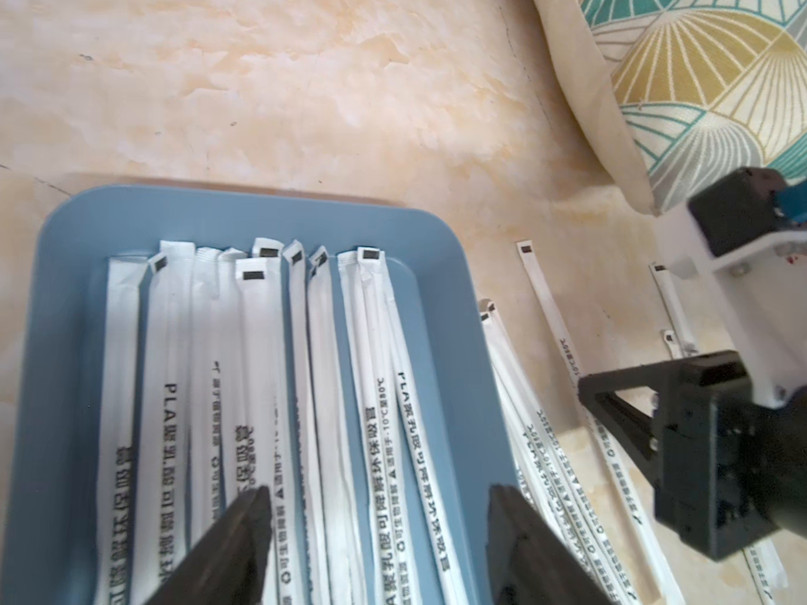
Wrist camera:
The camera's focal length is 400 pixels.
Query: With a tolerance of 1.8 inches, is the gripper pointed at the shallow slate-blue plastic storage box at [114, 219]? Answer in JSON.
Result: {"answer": false}
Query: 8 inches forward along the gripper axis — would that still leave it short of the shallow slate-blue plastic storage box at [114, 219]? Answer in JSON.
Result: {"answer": false}
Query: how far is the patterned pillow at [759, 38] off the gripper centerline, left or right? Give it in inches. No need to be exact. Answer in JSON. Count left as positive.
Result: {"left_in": -9}
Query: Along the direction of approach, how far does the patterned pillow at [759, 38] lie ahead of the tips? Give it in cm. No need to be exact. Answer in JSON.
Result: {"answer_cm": 22}
